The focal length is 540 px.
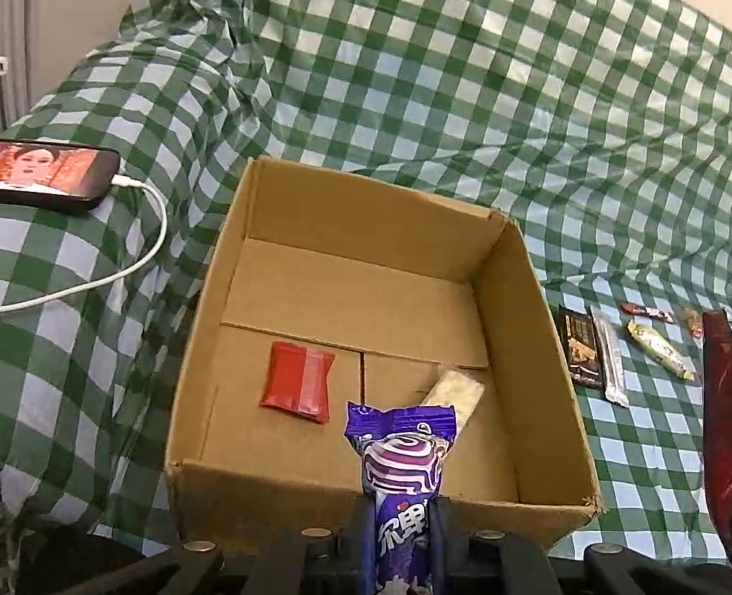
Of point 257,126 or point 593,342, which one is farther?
point 257,126

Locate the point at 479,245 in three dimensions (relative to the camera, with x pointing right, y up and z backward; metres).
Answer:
(0.121, 0.057, -0.568)

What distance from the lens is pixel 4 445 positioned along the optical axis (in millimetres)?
242

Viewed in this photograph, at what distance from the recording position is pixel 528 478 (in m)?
0.401

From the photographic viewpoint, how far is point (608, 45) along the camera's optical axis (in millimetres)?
705

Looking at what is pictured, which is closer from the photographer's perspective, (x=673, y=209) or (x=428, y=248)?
(x=428, y=248)

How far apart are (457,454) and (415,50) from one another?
0.562 m

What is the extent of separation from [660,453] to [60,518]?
1.926ft

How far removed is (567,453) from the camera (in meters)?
0.359

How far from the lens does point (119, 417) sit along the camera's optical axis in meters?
0.386

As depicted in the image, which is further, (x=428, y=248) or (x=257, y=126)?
(x=257, y=126)

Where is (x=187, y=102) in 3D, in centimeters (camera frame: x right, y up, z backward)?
(-20.1, 22.4, -55.5)

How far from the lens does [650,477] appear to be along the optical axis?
49.2cm

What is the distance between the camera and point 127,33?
0.617 meters

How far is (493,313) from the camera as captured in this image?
0.542 meters

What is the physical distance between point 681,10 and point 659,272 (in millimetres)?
456

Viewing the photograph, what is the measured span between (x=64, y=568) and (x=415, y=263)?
452 mm
